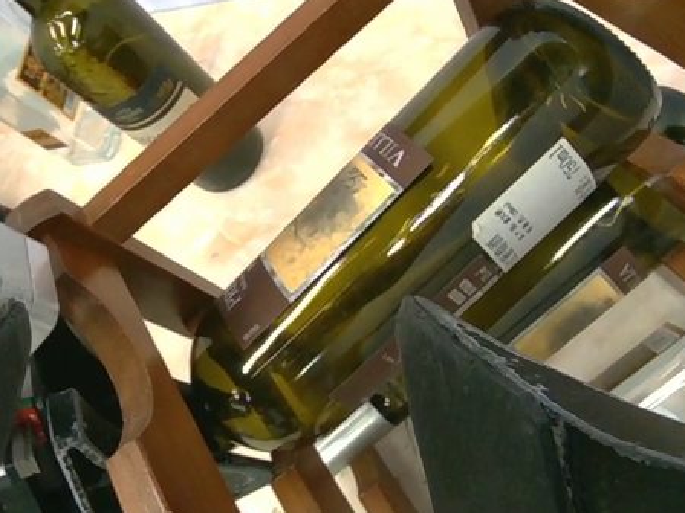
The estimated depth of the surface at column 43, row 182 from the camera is 65 centimeters.
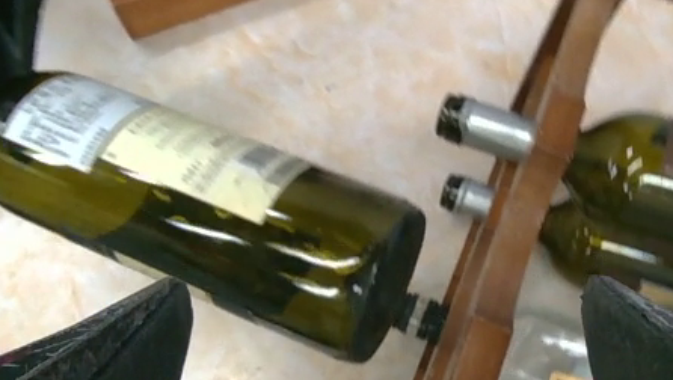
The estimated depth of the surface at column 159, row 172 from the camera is 27 centimeters.
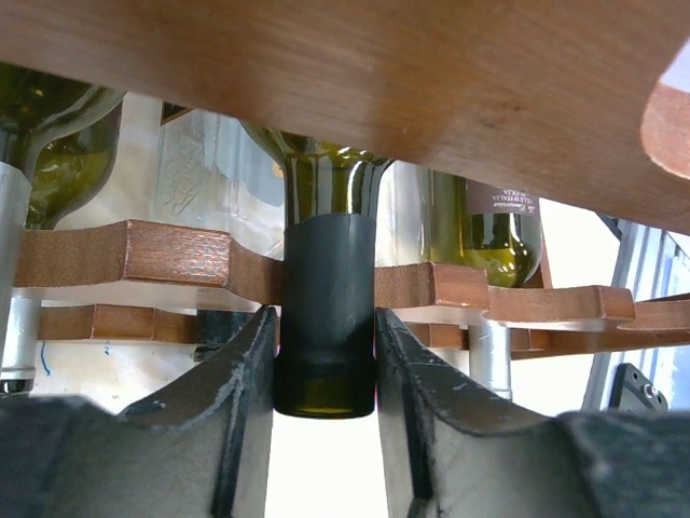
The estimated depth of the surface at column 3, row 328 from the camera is 10 centimeters.
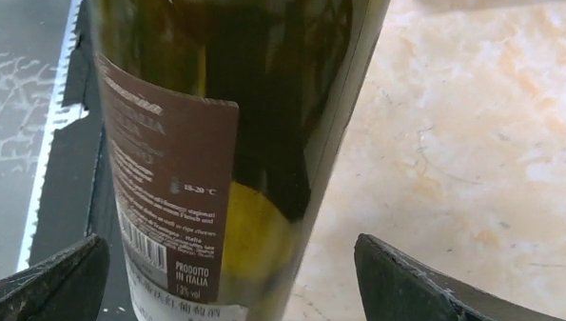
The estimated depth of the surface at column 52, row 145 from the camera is 36 centimeters.
